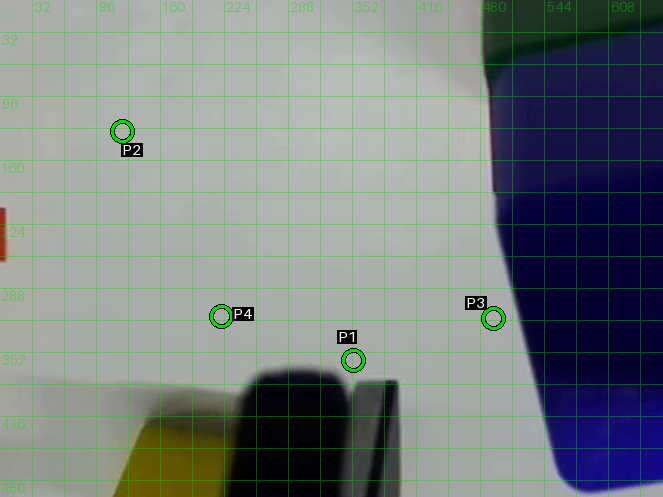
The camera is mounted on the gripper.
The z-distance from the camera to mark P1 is 31.9 centimetres.
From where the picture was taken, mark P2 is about 28.5 centimetres away.
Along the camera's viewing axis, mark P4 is 31.6 centimetres out.
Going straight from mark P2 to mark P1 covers 9.9 centimetres.
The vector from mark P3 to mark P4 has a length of 8.5 centimetres.
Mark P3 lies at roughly 30.3 centimetres from the camera.
